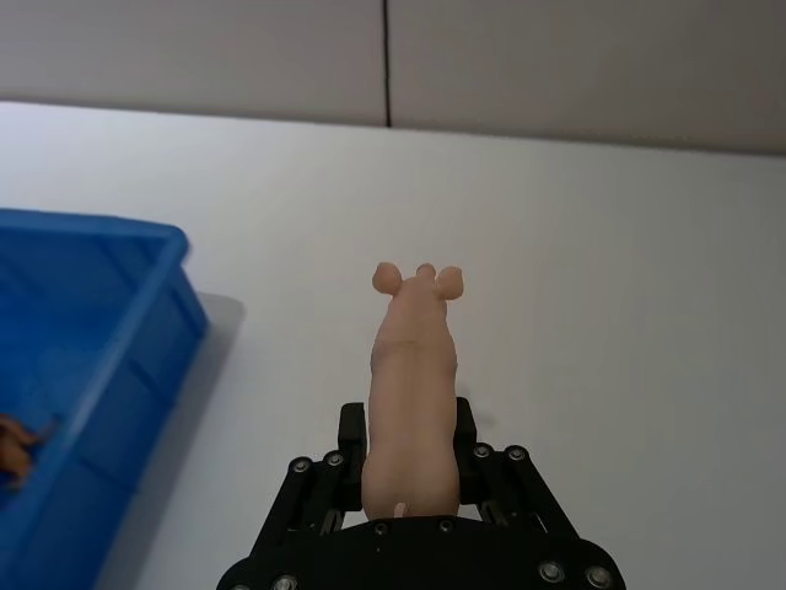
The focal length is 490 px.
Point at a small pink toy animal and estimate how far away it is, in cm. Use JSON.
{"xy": [410, 472], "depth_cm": 14.0}
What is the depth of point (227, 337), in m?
0.301
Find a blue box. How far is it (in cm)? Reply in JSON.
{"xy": [105, 322], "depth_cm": 30.5}
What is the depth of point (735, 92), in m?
0.379
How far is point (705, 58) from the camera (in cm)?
36.3
